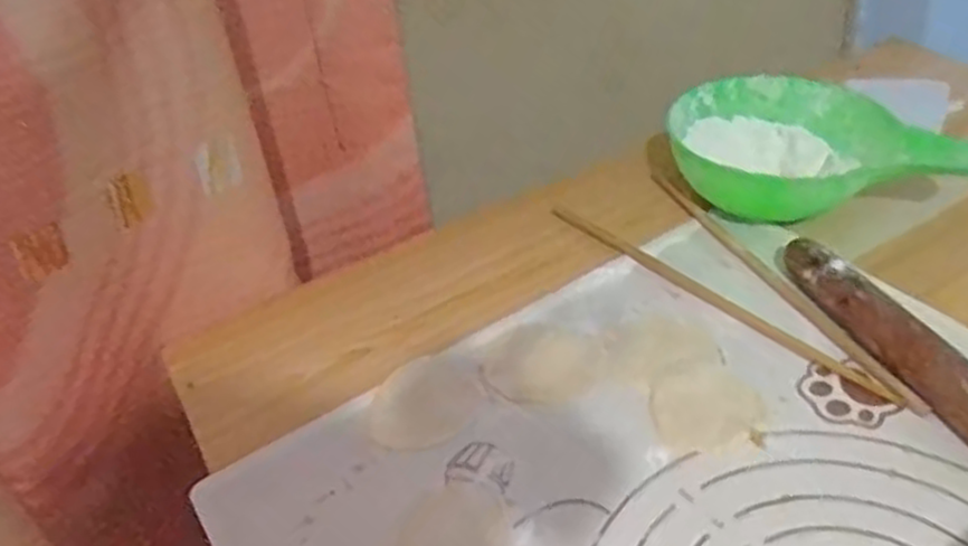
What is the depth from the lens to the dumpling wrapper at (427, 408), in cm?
48.1
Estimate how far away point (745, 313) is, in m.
0.529
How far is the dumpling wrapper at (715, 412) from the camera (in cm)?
45.2
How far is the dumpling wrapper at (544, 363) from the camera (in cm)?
49.3
